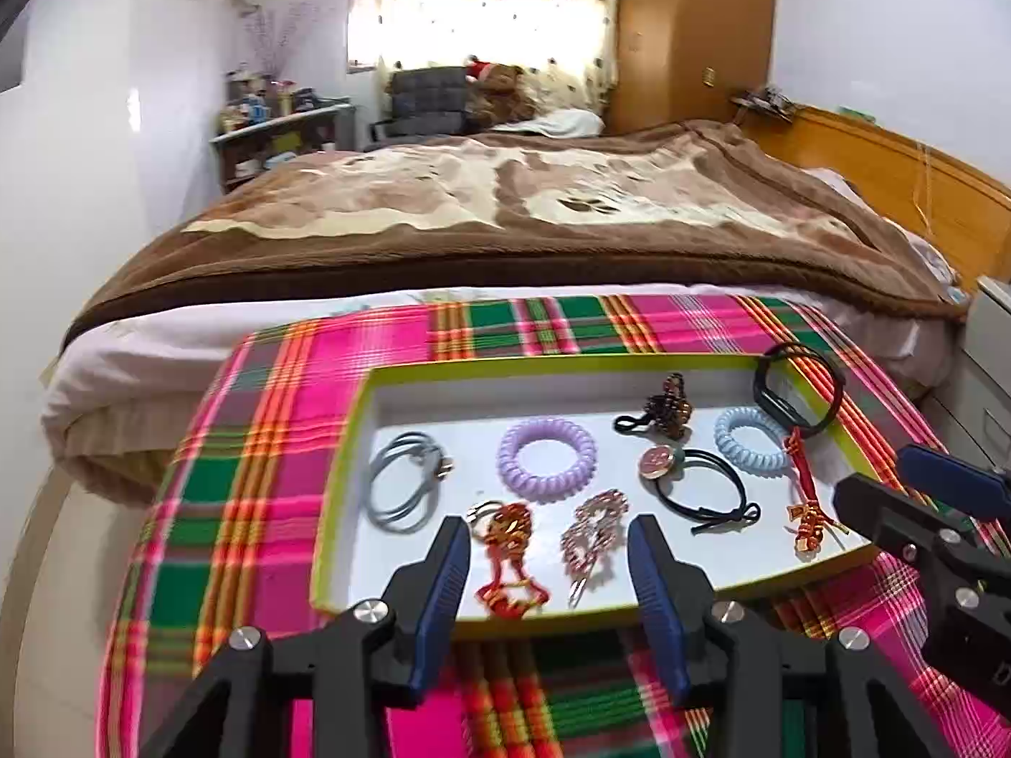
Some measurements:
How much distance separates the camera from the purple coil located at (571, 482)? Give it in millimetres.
Roughly 220 millimetres
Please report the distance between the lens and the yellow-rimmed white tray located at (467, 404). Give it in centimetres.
Roughly 26.0 centimetres
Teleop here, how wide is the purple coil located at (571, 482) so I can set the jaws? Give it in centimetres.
Roughly 5.1 centimetres
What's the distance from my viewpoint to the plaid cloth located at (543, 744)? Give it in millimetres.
Roughly 131 millimetres
